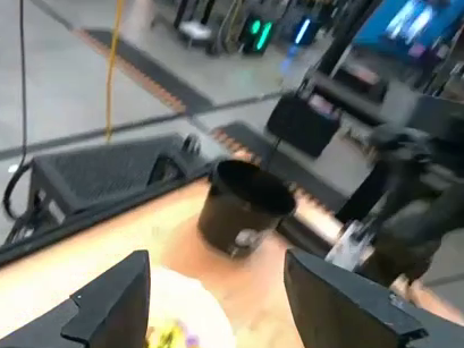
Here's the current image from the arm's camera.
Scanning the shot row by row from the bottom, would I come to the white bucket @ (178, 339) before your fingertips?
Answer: Yes.
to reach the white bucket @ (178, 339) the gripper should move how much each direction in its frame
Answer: That's 0.5 inches to the left, 8.0 inches down and 8.4 inches forward.
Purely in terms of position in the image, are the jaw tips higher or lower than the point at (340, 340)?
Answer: The jaw tips are higher in the image.
